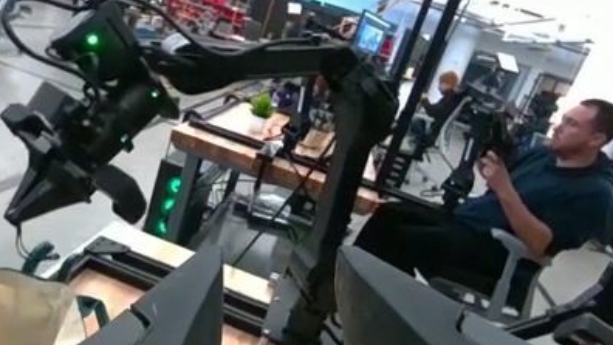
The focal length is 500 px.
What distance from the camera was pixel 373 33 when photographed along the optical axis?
308.7 cm

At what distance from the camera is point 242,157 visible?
1799 millimetres

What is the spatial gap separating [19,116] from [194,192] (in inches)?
70.12

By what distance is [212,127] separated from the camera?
191.0cm

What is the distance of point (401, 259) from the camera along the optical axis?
2.073 m

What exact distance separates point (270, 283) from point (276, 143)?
1.056 meters

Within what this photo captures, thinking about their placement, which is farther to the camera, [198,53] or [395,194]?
[395,194]

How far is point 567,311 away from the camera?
2.402ft

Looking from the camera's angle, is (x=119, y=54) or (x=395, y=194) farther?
(x=395, y=194)

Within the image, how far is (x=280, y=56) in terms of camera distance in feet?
1.952

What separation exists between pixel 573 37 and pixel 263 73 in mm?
5403

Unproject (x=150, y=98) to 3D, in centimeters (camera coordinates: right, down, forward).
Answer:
(-16.8, -8.1, 52.7)

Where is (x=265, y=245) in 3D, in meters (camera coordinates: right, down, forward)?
(-0.235, 0.408, 2.801)

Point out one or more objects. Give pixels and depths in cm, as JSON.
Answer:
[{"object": "seated person", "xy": [542, 201], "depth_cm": 193.9}]

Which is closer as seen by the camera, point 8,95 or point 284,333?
point 284,333

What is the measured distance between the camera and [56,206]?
481mm

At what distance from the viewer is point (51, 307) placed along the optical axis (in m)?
0.480

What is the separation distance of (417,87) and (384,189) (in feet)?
1.313
